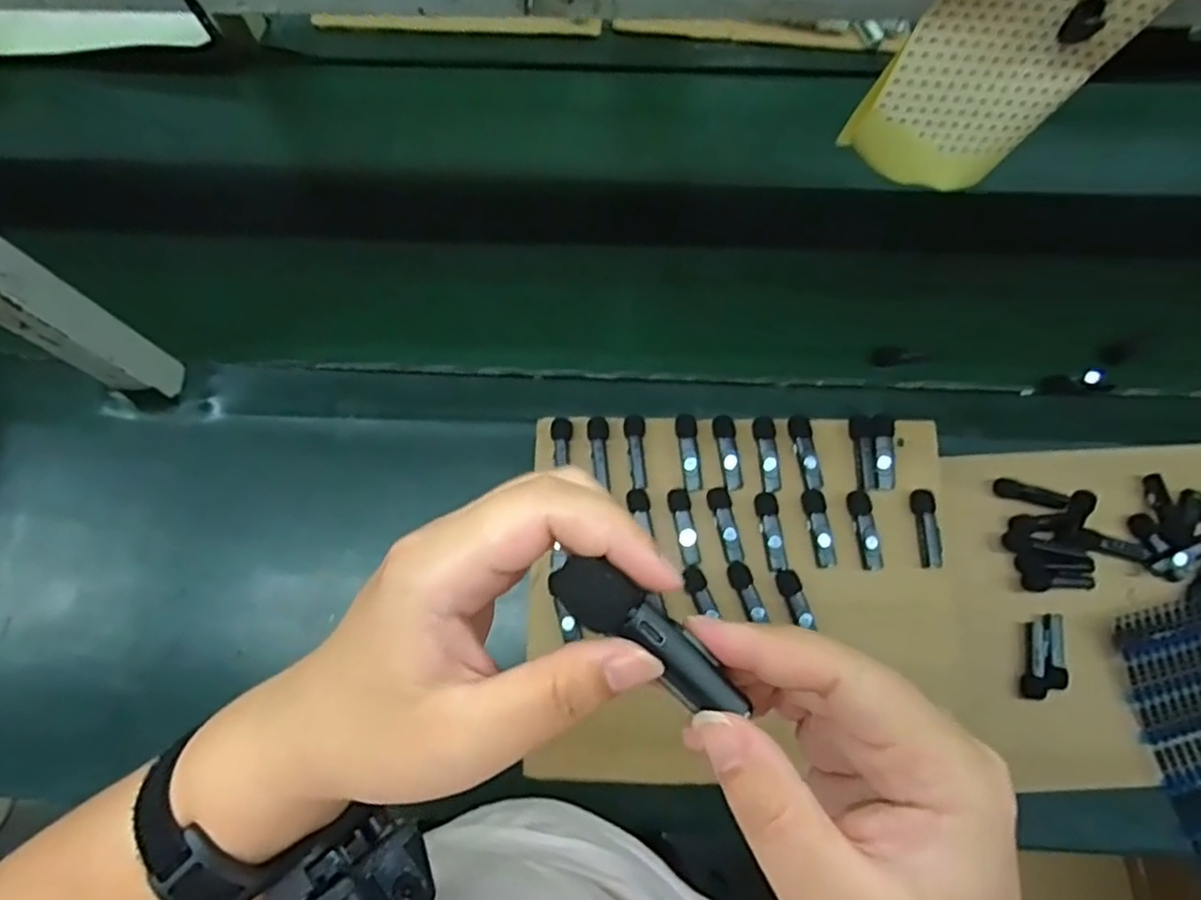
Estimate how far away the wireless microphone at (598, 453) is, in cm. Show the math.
Edge pixels: (601, 417), (602, 487)
Physical size across the line of sight: about 6.1 cm
Size in pixels = sqrt((602 - 601)^2 + (487 - 417)^2) = 70 px
Focal length: about 690 px
Distance = focal length * physical size / size in pixels = 690 * 6.1 / 70 = 60.1 cm
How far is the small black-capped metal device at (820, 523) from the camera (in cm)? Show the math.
Edge pixels: (810, 488), (829, 567)
Physical size across the line of sight: about 6.7 cm
Size in pixels = sqrt((829 - 810)^2 + (567 - 488)^2) = 81 px
Distance = focal length * physical size / size in pixels = 690 * 6.7 / 81 = 57.1 cm
